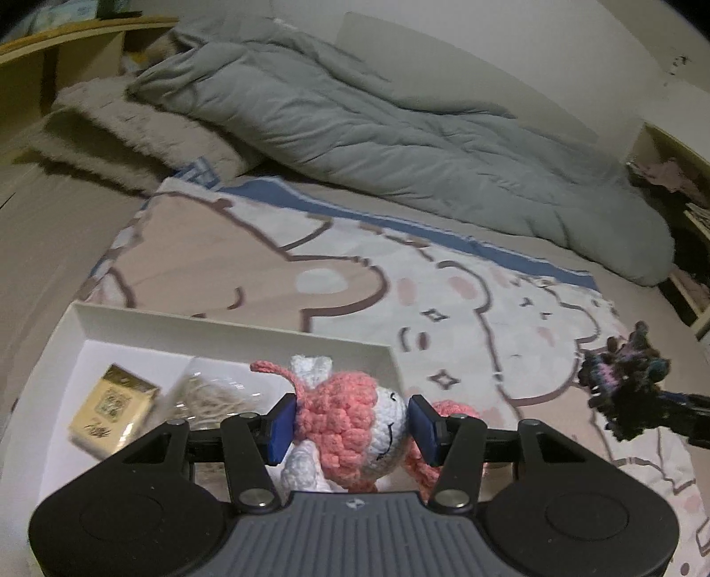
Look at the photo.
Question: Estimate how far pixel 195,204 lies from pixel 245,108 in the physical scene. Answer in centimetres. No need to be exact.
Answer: Roughly 22 centimetres.

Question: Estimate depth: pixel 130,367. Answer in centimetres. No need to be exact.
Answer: That's 25 centimetres.

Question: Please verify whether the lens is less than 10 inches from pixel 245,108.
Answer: Nope.

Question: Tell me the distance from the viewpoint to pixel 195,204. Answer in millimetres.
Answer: Its depth is about 399 millimetres.

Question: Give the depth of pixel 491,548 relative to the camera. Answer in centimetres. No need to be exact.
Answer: Estimated at 4 centimetres.

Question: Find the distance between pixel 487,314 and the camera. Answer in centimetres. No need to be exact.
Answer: 47 centimetres.

